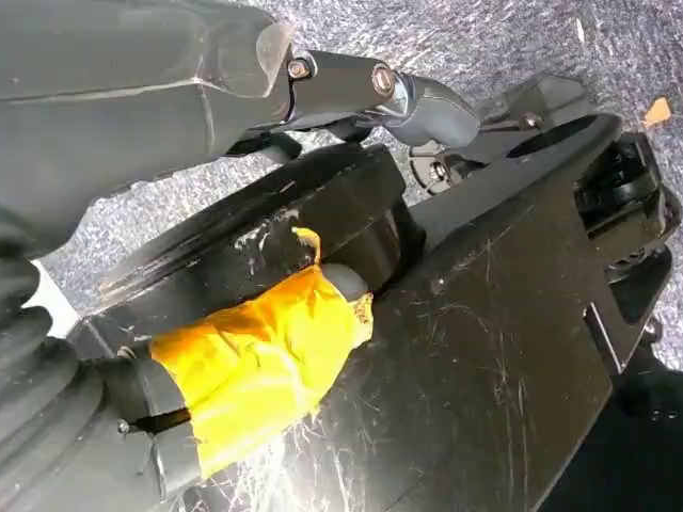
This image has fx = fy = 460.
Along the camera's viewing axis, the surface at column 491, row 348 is 5.2 in out.
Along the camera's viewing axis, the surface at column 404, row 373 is 4.7 in out.
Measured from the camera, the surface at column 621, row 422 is 9.7 in away.
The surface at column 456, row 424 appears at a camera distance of 5.0 in.
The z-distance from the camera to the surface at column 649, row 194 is 7.1 in.
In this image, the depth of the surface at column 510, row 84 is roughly 17.5 in.
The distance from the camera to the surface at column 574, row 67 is 16.3 in.
